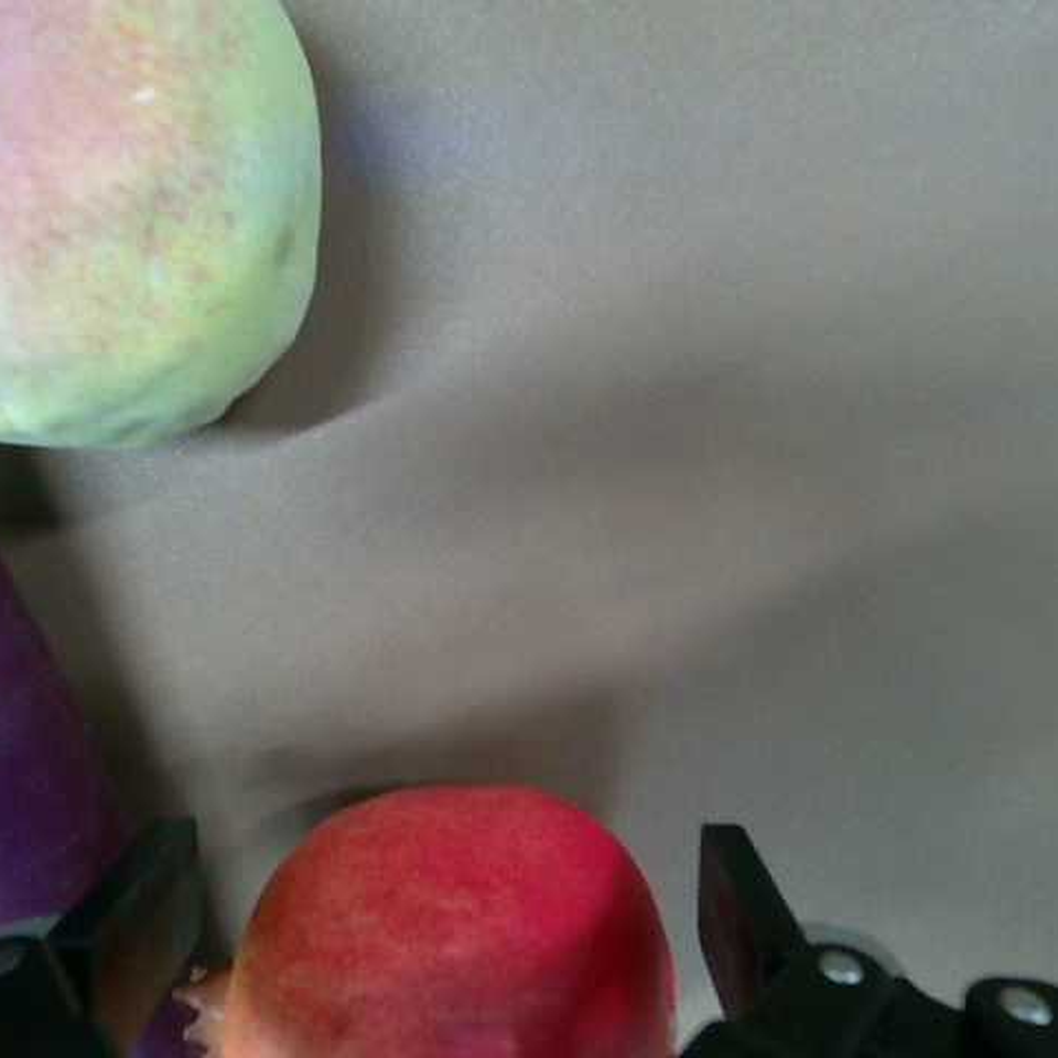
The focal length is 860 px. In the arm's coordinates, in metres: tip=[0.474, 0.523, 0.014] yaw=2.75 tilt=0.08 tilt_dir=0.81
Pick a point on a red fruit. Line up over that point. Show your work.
Red fruit: at (446, 922)
Spot straight below the gripper: (456, 842)
Gap right in the image ≈ 0.002 m
Gap up in the image ≈ 0.011 m, ignoring height (the point only appears below the landing spot because of the viewpoint)
Image right, in the arm's axes = (cos(yaw), sin(yaw)) = (cos(2.75), sin(2.75)) = (-0.924, 0.382)
Image up, in the arm's axes = (-sin(yaw), cos(yaw)) = (-0.382, -0.924)
Move = gap right × image right + gap up × image up = 0.002 × (-0.924, 0.382) + 0.011 × (-0.382, -0.924) = (-0.006, -0.009) m
New position = tip + move = (0.474, 0.523) + (-0.006, -0.009) = (0.468, 0.514) m
Length of the move = √((-0.006)² + (-0.009)²) = 0.011 m
Lined up to begin with (within 0.02 m)? 0.011 < 0.02, so yes
